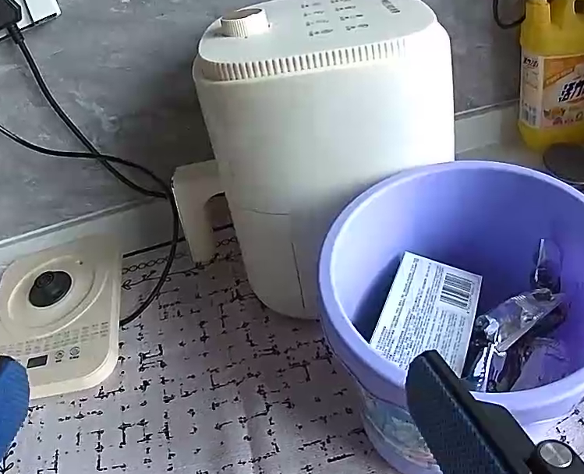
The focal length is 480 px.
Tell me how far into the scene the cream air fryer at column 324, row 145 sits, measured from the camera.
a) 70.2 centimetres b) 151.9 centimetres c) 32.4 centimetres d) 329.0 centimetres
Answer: c) 32.4 centimetres
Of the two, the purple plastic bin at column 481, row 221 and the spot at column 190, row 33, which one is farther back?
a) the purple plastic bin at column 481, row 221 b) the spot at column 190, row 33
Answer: b) the spot at column 190, row 33
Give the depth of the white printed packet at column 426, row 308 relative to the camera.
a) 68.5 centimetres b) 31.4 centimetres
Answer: b) 31.4 centimetres
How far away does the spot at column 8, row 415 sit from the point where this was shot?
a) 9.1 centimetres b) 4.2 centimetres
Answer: a) 9.1 centimetres
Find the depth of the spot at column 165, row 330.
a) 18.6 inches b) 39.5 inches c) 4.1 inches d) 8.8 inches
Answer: a) 18.6 inches
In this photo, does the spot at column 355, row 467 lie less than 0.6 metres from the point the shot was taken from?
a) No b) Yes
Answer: b) Yes
